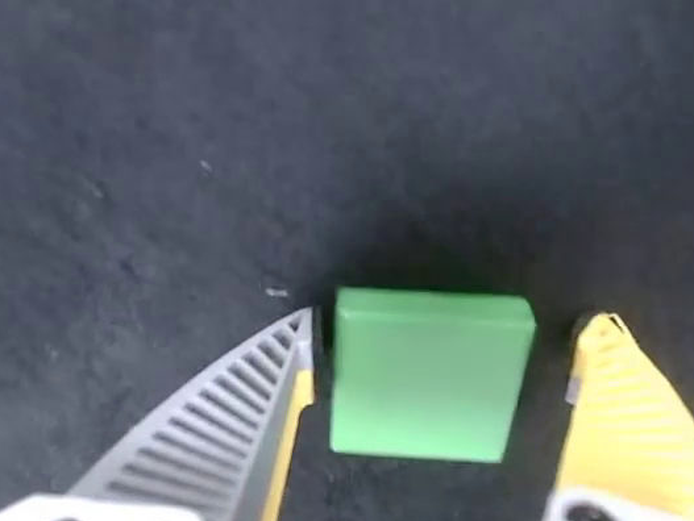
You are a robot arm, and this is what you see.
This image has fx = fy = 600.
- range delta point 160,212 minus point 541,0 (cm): 2
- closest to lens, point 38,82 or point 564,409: point 38,82
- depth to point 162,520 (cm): 7
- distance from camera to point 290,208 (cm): 10
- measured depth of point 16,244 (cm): 10
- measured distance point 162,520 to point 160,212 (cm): 5
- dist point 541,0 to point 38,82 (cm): 7
